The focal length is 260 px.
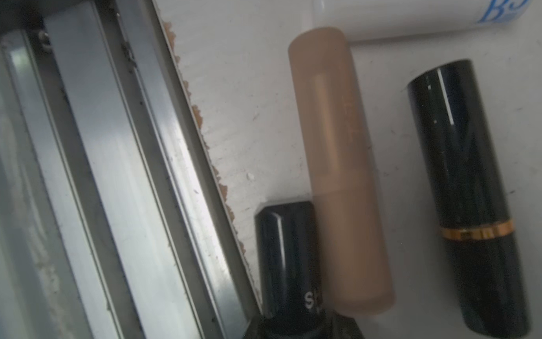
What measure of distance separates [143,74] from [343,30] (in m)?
0.08

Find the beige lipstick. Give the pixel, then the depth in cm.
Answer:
[344, 171], 8.5 cm

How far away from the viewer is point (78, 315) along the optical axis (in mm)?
100

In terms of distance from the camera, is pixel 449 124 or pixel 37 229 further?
pixel 37 229

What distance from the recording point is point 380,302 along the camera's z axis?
0.263ft

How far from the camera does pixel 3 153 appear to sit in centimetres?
10.6

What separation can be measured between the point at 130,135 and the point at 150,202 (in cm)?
2.6

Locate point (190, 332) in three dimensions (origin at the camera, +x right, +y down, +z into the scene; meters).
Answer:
(-0.029, 0.056, 0.098)

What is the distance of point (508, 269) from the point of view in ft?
0.25

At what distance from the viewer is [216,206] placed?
101mm

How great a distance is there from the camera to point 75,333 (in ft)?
0.33

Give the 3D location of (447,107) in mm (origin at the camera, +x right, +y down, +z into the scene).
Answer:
(58, -19, 83)

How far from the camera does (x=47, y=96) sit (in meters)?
0.11

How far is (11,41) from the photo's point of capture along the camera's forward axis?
10.9 cm

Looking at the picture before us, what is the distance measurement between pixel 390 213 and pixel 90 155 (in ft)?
0.38

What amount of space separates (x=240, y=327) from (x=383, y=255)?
56 millimetres

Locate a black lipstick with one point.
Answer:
(290, 252)
